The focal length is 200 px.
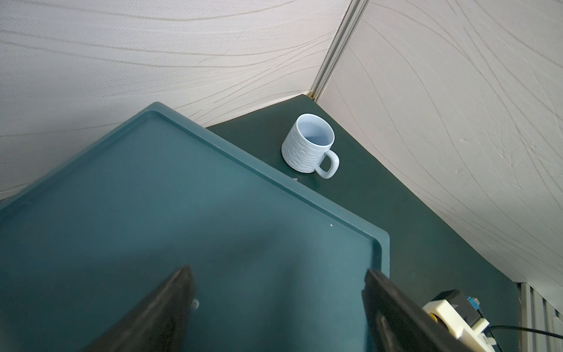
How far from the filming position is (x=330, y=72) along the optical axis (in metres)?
0.598

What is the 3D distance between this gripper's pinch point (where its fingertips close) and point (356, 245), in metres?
0.089

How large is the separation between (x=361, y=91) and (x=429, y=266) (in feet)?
1.440

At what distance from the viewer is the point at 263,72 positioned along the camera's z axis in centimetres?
44.8

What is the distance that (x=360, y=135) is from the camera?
619 millimetres

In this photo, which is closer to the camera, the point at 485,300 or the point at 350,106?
the point at 485,300

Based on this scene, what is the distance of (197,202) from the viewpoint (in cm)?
14.7

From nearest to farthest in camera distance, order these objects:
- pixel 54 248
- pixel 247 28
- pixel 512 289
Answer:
pixel 54 248
pixel 247 28
pixel 512 289

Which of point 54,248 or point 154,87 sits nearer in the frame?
point 54,248

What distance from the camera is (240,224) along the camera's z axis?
6.03 inches

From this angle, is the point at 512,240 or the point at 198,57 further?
the point at 512,240

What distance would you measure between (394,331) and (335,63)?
2.054 ft

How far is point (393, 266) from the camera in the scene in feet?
1.284

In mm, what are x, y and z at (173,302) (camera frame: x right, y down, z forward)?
(-43, 50, 81)

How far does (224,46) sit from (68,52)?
0.202 m

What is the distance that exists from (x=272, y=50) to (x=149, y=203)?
0.393 meters

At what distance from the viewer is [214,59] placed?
1.138 ft

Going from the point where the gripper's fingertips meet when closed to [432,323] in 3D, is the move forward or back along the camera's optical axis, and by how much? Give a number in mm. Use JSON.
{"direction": "back", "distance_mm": 33}

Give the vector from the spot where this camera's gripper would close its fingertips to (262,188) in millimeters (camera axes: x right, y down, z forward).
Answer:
(-13, -37, 67)

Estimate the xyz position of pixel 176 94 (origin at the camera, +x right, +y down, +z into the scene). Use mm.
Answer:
(-178, -126, 346)

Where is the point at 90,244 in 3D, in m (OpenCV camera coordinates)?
(-0.112, 0.041, 0.117)

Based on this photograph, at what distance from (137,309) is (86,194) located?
0.094 metres

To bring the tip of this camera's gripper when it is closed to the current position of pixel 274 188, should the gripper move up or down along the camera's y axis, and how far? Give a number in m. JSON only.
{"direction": "up", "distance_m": 0.037}

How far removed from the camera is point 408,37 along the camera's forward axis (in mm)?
455

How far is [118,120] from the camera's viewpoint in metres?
0.310

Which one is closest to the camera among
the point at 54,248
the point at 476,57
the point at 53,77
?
the point at 54,248

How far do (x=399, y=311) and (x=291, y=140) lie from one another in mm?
364
